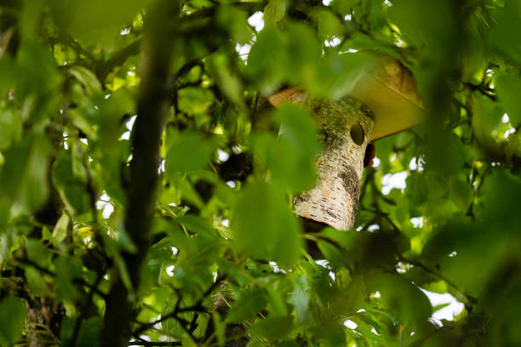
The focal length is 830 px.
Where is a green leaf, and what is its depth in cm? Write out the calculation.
Pixel: (291, 149)
Edge pixels: (289, 105), (294, 192)
Span in the image = sqrt((294 - 289)^2 + (192 - 105)^2) = 87 px
Real span: about 6.6 cm
Distance = focal length * real span / span in the image = 830 * 6.6 / 87 = 63.0 cm
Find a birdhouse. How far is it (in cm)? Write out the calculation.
Pixel: (352, 135)
Edge pixels: (309, 219), (394, 59)
Span in the image = sqrt((394 - 309)^2 + (219 - 59)^2) = 181 px
Real span: about 26.0 cm
Distance = focal length * real span / span in the image = 830 * 26.0 / 181 = 119.2 cm
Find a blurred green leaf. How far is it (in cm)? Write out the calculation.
Pixel: (267, 227)
Edge pixels: (247, 186), (288, 266)
Span in the image = sqrt((288 - 247)^2 + (266 - 186)^2) = 90 px
Real span: about 6.6 cm
Distance = focal length * real span / span in the image = 830 * 6.6 / 90 = 60.9 cm
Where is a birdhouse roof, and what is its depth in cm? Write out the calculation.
Pixel: (380, 97)
Edge pixels: (271, 95), (421, 102)
Span in the image = sqrt((421 - 271)^2 + (102 - 95)^2) = 150 px
Real span: about 21.6 cm
Distance = focal length * real span / span in the image = 830 * 21.6 / 150 = 119.5 cm
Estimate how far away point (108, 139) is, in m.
0.66
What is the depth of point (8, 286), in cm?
89.6
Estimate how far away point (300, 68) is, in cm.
65.9
